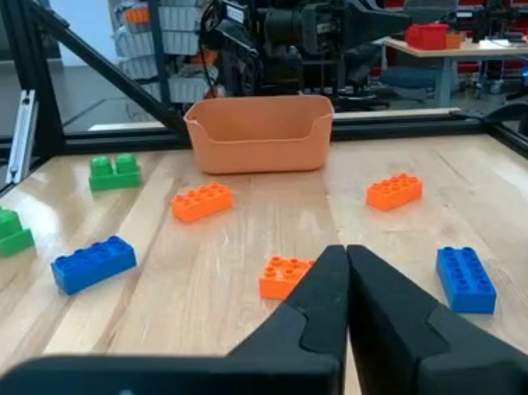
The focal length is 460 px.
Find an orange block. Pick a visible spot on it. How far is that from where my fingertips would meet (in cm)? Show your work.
Where the fingertips would meet: at (344, 263), depth ≈ 10.9 cm
Orange block: at (391, 191), depth ≈ 51.3 cm
Ahead = object depth − fingertip depth = 51.3 − 10.9 = 40.4 cm
Right of the fingertips ≈ 9.2 cm
Down from the fingertips ≈ -1.2 cm
Straight-line distance = √(ahead² + right² + down²) = √(40.4² + 9.2² + (-1.2)²) = 41.5 cm
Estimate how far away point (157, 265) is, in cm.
42.1
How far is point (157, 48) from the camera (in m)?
2.436
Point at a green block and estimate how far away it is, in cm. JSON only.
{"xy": [0, 236], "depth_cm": 44.1}
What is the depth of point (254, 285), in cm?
38.8
